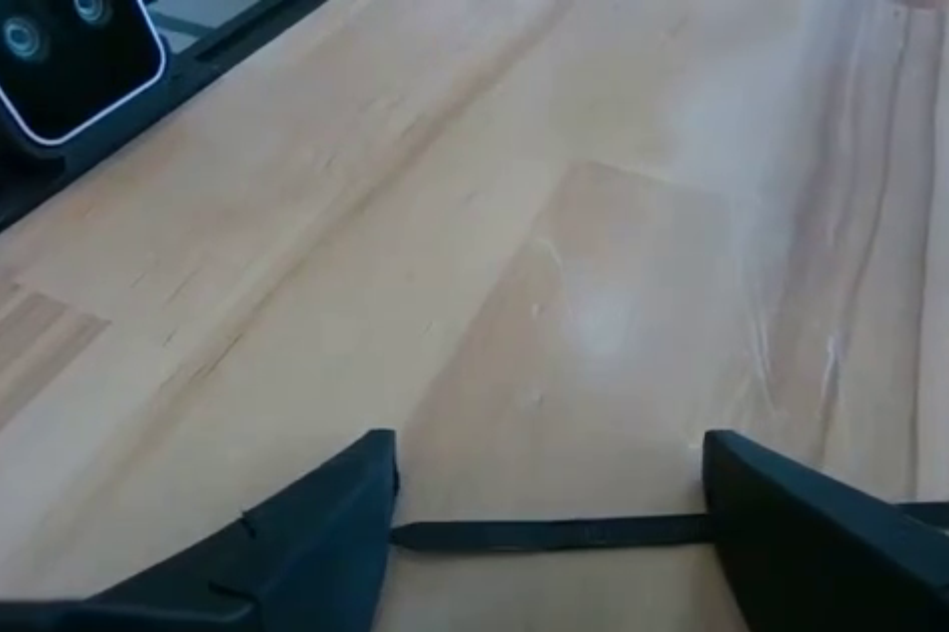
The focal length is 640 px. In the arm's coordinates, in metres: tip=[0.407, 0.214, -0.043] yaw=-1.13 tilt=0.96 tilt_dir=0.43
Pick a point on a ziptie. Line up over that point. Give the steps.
Ziptie: at (553, 535)
Where the gripper would land: (582, 467)
Gap right in the image: about -0.005 m
Gap up in the image: about -0.012 m
Image right, in the arm's axes = (cos(yaw), sin(yaw)) = (cos(-1.13), sin(-1.13)) = (0.427, -0.904)
Image up, in the arm's axes = (-sin(yaw), cos(yaw)) = (0.904, 0.427)
Move = gap right * image right + gap up * image up = -0.005 * (0.427, -0.904) + (-0.012) * (0.904, 0.427) = (-0.013, -0.001) m
Goal = tip + move = (0.407, 0.214) + (-0.013, -0.001) = (0.394, 0.213) m
Distance to move = sqrt((-0.013)^2 + (-0.001)^2) = 0.013 m
Lined up already (within 0.02 m)? 0.013 < 0.02, so yes
